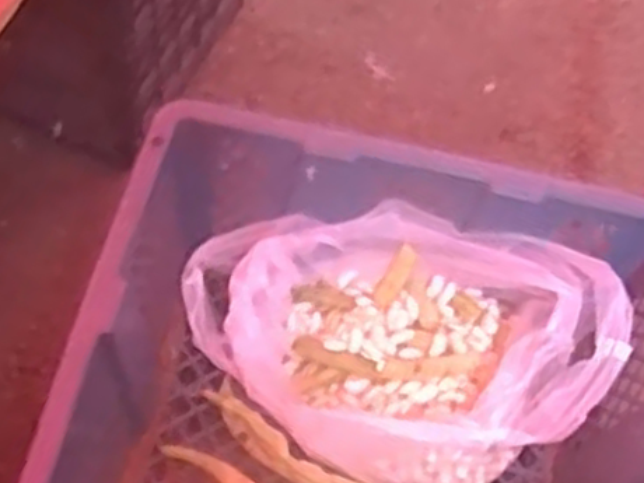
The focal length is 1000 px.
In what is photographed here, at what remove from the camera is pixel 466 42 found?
129.3cm

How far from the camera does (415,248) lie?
697 millimetres

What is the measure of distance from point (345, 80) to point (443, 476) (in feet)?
2.208

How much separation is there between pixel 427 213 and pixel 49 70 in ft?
2.000

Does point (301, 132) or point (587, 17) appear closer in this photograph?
point (301, 132)

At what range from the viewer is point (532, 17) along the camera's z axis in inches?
52.09

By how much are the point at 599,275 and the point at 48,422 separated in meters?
0.357

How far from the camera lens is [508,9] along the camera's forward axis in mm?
1332

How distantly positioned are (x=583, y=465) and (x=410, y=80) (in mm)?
679

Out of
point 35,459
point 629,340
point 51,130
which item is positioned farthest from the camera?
point 51,130

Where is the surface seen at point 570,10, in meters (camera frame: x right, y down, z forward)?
(0.315, -0.295, 1.338)

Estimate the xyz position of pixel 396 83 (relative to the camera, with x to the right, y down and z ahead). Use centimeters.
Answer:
(9.0, -19.4, 125.2)

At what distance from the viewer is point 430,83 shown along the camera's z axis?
4.108 ft

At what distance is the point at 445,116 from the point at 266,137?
61.3 cm

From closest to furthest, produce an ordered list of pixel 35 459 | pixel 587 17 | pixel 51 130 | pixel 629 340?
pixel 35 459 → pixel 629 340 → pixel 51 130 → pixel 587 17

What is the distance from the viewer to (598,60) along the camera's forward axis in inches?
50.48

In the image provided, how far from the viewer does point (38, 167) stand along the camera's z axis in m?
1.132

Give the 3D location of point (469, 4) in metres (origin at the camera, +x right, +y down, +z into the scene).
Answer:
(0.188, -0.304, 1.330)

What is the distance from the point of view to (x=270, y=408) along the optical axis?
0.640m

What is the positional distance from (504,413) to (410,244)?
5.18 inches

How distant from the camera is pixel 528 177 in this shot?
2.177 feet

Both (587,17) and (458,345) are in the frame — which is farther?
(587,17)

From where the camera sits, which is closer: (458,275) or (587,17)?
(458,275)
